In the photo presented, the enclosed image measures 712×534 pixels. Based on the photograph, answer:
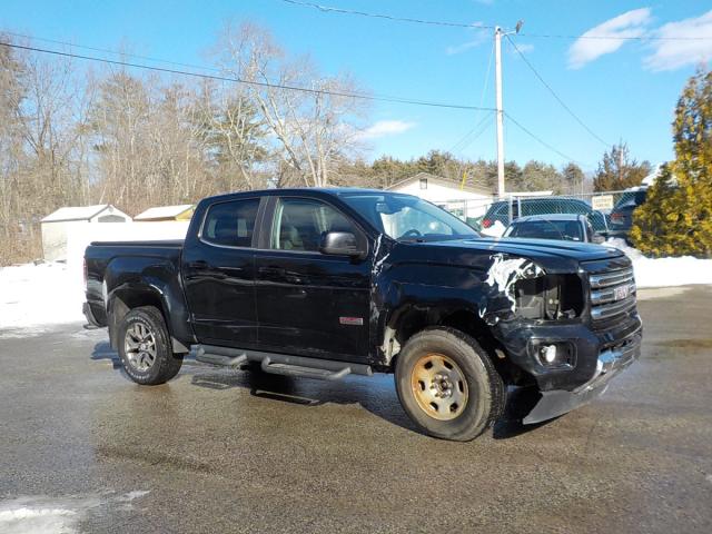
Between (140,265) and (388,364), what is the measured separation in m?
3.12

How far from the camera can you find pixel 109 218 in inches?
1255

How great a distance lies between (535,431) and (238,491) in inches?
92.0

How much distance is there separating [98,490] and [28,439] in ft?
4.95

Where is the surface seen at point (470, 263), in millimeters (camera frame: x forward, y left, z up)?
(4414, -823, 28)

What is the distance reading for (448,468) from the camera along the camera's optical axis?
411 cm

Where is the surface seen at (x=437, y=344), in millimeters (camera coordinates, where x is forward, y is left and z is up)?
(4562, -610, -576)

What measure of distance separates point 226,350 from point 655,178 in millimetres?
14958

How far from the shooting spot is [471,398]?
4.45 meters

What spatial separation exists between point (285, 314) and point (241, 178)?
160 ft

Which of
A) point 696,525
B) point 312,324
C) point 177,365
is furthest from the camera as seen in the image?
point 177,365

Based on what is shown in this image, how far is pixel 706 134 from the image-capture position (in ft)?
52.4

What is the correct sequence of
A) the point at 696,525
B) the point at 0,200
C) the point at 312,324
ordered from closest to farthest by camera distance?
1. the point at 696,525
2. the point at 312,324
3. the point at 0,200

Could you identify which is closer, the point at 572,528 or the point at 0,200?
the point at 572,528

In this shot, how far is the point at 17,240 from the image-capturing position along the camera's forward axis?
30953mm

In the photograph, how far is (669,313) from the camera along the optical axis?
1013cm

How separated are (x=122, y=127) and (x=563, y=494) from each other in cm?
4658

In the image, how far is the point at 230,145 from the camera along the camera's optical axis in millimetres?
50219

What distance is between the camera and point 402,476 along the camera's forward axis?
4016 millimetres

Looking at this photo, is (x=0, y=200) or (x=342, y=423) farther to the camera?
(x=0, y=200)

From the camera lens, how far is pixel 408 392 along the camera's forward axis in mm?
4750

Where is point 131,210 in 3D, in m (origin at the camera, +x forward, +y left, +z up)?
(42.91, 15.72, 3.94)

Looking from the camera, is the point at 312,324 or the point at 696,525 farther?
the point at 312,324
